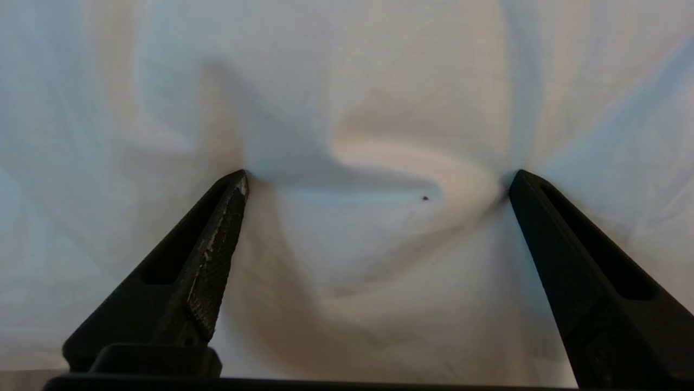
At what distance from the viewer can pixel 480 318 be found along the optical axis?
0.13 metres

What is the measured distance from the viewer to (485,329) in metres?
0.13
